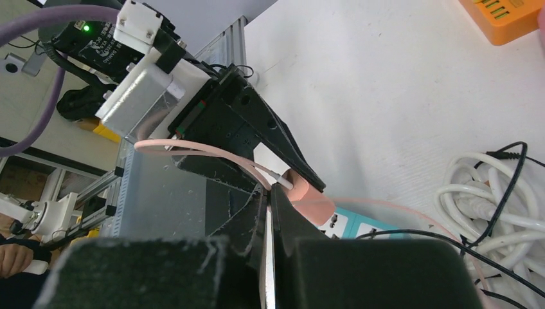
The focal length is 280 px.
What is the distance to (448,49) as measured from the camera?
1.190 feet

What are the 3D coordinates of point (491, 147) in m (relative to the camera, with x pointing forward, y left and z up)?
(0.293, -0.234, 0.011)

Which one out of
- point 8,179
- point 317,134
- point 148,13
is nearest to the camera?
point 148,13

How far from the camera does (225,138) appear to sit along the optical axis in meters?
0.22

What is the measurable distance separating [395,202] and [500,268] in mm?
116

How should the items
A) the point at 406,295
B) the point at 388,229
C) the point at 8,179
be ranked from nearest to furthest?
the point at 406,295 < the point at 388,229 < the point at 8,179

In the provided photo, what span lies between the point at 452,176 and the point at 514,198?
0.06 metres

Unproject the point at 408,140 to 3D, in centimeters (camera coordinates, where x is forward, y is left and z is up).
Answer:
(35.0, -17.1, 2.2)

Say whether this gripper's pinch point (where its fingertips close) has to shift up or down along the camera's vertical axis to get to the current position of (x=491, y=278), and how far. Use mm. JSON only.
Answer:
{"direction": "down", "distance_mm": 94}

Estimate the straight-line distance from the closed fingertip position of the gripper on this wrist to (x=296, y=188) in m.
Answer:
0.10

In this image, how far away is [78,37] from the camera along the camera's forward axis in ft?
0.63

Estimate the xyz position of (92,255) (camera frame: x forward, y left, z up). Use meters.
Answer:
(0.033, 0.022, -0.012)

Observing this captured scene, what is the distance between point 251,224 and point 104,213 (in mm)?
833

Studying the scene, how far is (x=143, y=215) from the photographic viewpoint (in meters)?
0.67

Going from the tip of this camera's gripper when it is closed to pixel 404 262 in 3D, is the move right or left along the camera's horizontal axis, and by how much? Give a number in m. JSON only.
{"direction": "right", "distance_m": 0.017}

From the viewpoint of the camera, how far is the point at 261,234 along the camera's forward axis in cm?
8.3

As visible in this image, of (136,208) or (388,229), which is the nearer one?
(388,229)

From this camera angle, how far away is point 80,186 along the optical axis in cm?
248.5

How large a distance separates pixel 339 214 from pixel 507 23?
0.923 ft

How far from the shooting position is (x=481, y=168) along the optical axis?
29.1cm

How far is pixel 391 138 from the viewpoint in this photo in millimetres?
365

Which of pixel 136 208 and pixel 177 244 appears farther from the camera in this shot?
pixel 136 208

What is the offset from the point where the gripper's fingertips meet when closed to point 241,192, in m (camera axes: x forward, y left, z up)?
(0.345, 0.054, -0.046)

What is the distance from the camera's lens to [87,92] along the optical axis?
2238mm

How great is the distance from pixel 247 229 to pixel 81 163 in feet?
9.29

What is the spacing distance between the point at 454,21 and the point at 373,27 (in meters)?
0.12

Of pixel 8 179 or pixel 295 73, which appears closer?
pixel 295 73
